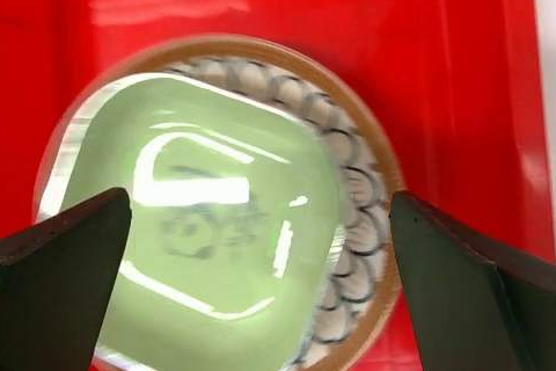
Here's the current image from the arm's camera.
Measure the sideways offset of the green plate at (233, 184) from the jaws. In m, please.
left: 0.017
How far away along the pointing direction is the green plate from the gripper fingertips? In m, please. Digits only.
0.054
